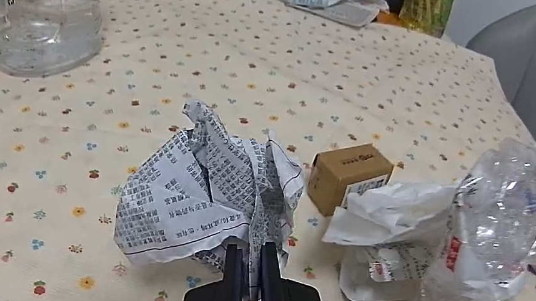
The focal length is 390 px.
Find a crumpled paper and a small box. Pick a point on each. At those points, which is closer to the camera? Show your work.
Crumpled paper: pixel (207, 190), depth ≈ 13.8 cm
Small box: pixel (351, 177), depth ≈ 22.2 cm
Compare the depths: 13.8 < 22.2
Closer: crumpled paper
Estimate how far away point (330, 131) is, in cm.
30.8
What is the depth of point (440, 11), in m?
0.556
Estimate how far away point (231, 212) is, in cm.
13.0
